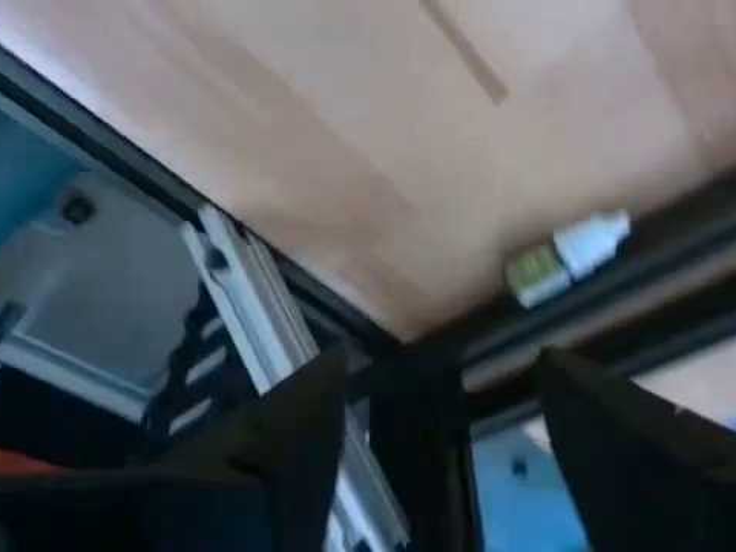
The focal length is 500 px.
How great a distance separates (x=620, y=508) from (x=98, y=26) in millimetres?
171

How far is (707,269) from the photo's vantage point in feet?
0.595

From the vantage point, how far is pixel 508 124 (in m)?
0.160

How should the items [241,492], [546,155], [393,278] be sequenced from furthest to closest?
1. [393,278]
2. [546,155]
3. [241,492]

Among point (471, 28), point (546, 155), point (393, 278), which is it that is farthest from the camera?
point (393, 278)

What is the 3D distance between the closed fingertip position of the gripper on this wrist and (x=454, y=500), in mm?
84

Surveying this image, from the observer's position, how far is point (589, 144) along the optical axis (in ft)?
0.536

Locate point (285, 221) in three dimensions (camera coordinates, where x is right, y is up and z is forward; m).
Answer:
(-0.031, 0.021, 0.190)

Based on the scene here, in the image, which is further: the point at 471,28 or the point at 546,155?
the point at 546,155

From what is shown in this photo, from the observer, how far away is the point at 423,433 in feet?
0.628

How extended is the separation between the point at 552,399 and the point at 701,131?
0.122m

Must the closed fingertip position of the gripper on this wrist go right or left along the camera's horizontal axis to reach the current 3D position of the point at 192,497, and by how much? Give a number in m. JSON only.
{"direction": "left", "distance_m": 0.031}

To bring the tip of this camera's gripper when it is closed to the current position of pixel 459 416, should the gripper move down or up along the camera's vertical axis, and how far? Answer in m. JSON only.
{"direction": "down", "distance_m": 0.037}

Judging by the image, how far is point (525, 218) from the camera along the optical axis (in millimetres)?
186

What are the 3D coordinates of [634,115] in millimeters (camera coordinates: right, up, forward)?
(86, 52, 155)

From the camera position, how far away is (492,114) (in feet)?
0.517

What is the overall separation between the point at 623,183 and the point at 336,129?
0.339 feet

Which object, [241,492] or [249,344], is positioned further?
[249,344]

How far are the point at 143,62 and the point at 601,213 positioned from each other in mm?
163

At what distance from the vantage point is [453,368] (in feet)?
0.708

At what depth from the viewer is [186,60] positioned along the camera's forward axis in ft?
0.491

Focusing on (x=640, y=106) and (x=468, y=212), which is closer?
(x=640, y=106)

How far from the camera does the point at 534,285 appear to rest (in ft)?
0.613

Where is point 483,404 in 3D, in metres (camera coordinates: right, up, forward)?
(0.052, -0.058, 0.222)

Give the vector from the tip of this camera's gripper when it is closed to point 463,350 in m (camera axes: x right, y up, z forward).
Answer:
(0.025, -0.013, 0.104)

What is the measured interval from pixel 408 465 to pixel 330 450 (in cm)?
10.7

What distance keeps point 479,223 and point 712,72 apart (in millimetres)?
86
